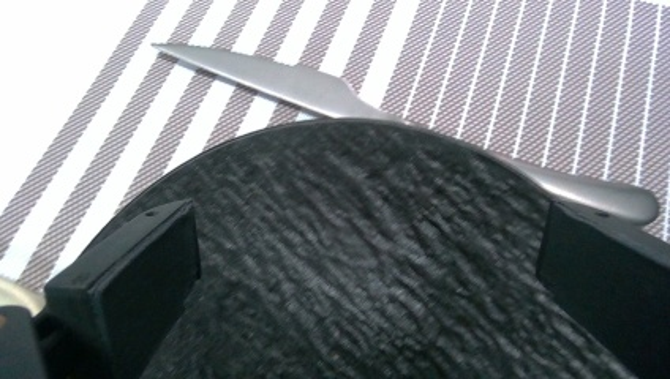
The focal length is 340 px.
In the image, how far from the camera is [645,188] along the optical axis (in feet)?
0.473

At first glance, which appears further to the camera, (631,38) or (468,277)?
(631,38)

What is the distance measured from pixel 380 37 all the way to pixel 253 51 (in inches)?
2.51

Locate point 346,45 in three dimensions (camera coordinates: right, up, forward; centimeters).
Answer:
(0.6, 7.2, 17.1)

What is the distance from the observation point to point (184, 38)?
0.575 feet

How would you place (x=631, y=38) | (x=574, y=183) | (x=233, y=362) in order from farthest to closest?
(x=631, y=38)
(x=574, y=183)
(x=233, y=362)

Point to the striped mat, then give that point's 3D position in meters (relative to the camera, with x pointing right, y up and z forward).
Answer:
[489,71], at (0.074, 0.056, 0.163)

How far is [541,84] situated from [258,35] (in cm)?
14.0

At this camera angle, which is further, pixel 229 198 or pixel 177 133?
pixel 177 133

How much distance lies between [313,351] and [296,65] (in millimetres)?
126

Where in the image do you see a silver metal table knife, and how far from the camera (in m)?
(293,78), 0.164 m

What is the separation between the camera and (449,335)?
118 millimetres

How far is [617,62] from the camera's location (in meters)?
0.163

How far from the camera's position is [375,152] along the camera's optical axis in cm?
12.9

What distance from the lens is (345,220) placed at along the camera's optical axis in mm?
128

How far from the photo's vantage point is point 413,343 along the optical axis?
118 mm

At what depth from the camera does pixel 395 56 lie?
0.167 meters

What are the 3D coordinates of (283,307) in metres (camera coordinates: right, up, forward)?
(-0.018, -0.042, 0.122)
